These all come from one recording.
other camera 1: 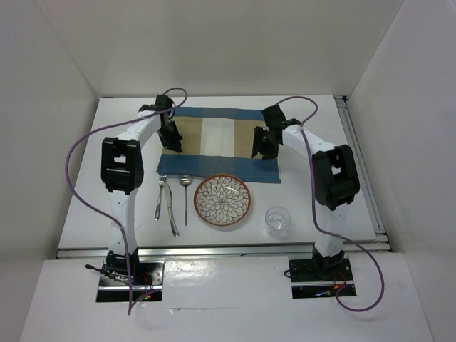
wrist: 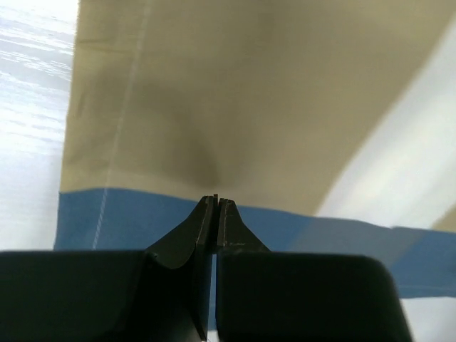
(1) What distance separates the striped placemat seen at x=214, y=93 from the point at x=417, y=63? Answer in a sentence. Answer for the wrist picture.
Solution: Going straight from the striped placemat seen at x=214, y=93 to the point at x=417, y=63 covers 4.2 inches.
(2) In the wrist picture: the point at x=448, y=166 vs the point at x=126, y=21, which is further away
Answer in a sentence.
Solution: Of the point at x=448, y=166 and the point at x=126, y=21, the more distant from the viewpoint is the point at x=448, y=166.
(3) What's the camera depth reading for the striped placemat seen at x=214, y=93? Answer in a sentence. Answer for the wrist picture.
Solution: From where the picture was taken, the striped placemat seen at x=214, y=93 is about 5.0 inches away.
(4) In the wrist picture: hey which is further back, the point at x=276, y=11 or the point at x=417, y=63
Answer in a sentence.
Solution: Comparing how far the point at x=276, y=11 and the point at x=417, y=63 are from the camera, the farther is the point at x=417, y=63.
